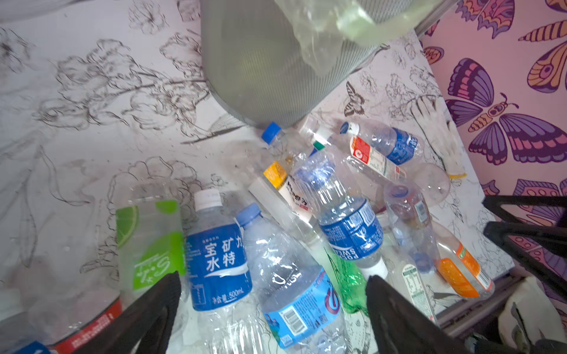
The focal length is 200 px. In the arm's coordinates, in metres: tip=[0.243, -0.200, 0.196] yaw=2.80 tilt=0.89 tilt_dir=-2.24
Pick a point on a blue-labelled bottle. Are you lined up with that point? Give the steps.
Blue-labelled bottle: pixel (298, 298)
Going straight down, the gripper lands at: (229, 267)
Error right in the picture ~ 0.085 m
Error up in the picture ~ -0.033 m
Picture right, in the arm's axes = (cos(yaw), sin(yaw)) = (cos(2.80), sin(2.80)) = (-0.942, 0.335)
Picture up, in the arm's axes = (-sin(yaw), cos(yaw)) = (-0.335, -0.942)
Move = error right * picture right + error up * picture up = 0.085 * (-0.942, 0.335) + (-0.033) * (-0.335, -0.942) = (-0.069, 0.060) m
Goal = tip + move = (0.243, -0.200) + (-0.069, 0.060) = (0.174, -0.140) m
Distance to move = sqrt((-0.069)**2 + 0.060**2) = 0.091 m
Lined up (within 0.02 m)? 0.091 >= 0.02, so no
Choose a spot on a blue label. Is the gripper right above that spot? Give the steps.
Blue label: pixel (217, 266)
Going straight down, the gripper lands at: (229, 267)
Error right in the picture ~ -0.011 m
Error up in the picture ~ 0.002 m
Picture right, in the arm's axes = (cos(yaw), sin(yaw)) = (cos(2.80), sin(2.80)) = (-0.942, 0.335)
Picture up, in the arm's axes = (-sin(yaw), cos(yaw)) = (-0.335, -0.942)
Move = error right * picture right + error up * picture up = -0.011 * (-0.942, 0.335) + 0.002 * (-0.335, -0.942) = (0.010, -0.006) m
Goal = tip + move = (0.243, -0.200) + (0.010, -0.006) = (0.253, -0.206) m
Distance to move = sqrt(0.010**2 + (-0.006)**2) = 0.012 m
Lined up (within 0.02 m)? 0.012 < 0.02, so yes
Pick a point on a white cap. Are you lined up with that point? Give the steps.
White cap: pixel (207, 197)
Going straight down, the gripper lands at: (229, 267)
Error right in the picture ~ -0.027 m
Error up in the picture ~ 0.071 m
Picture right, in the arm's axes = (cos(yaw), sin(yaw)) = (cos(2.80), sin(2.80)) = (-0.942, 0.335)
Picture up, in the arm's axes = (-sin(yaw), cos(yaw)) = (-0.335, -0.942)
Move = error right * picture right + error up * picture up = -0.027 * (-0.942, 0.335) + 0.071 * (-0.335, -0.942) = (0.002, -0.076) m
Goal = tip + move = (0.243, -0.200) + (0.002, -0.076) = (0.245, -0.276) m
Distance to move = sqrt(0.002**2 + (-0.076)**2) = 0.076 m
Lined up (within 0.02 m)? 0.076 >= 0.02, so no
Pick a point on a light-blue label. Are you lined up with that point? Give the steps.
Light-blue label: pixel (355, 235)
Going straight down, the gripper lands at: (229, 267)
Error right in the picture ~ 0.130 m
Error up in the picture ~ 0.030 m
Picture right, in the arm's axes = (cos(yaw), sin(yaw)) = (cos(2.80), sin(2.80)) = (-0.942, 0.335)
Picture up, in the arm's axes = (-sin(yaw), cos(yaw)) = (-0.335, -0.942)
Move = error right * picture right + error up * picture up = 0.130 * (-0.942, 0.335) + 0.030 * (-0.335, -0.942) = (-0.133, 0.015) m
Goal = tip + move = (0.243, -0.200) + (-0.133, 0.015) = (0.110, -0.185) m
Distance to move = sqrt((-0.133)**2 + 0.015**2) = 0.134 m
Lined up (within 0.02 m)? 0.134 >= 0.02, so no
